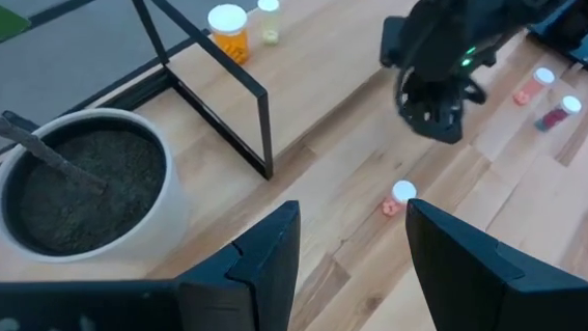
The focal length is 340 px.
Question: Which is it for the orange bottle seen at x=228, y=17 to reach the plant pot seen at x=64, y=224: farther from the camera, or closer to it?
Options: farther | closer
Answer: closer

Question: What horizontal direction, left or right, takes the plant pot seen at x=64, y=224 to the orange bottle seen at x=228, y=17 in this picture?
Options: left | right
Answer: right

Question: On the screen, to get to the plant pot seen at x=64, y=224, which vertical direction does the orange bottle seen at x=228, y=17 need to take?
Options: up | down
Answer: down

